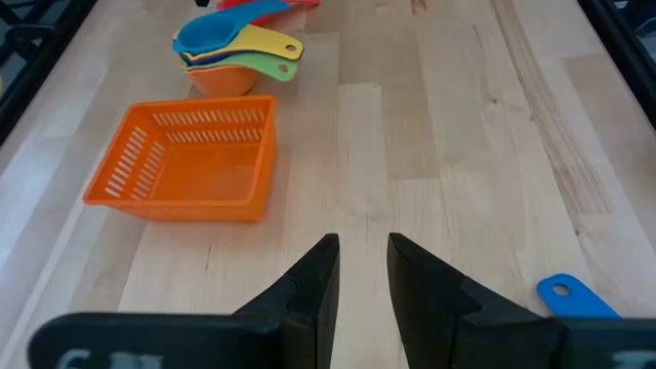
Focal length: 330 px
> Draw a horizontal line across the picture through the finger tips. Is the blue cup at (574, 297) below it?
Yes.
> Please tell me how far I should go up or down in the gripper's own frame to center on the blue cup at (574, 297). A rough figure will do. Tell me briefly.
It's 9 centimetres down in the gripper's frame.
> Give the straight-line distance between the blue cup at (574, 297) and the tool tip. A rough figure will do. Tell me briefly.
I'd put it at 20 centimetres.
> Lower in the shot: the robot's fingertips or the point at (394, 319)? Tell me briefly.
The point at (394, 319) is lower in the shot.
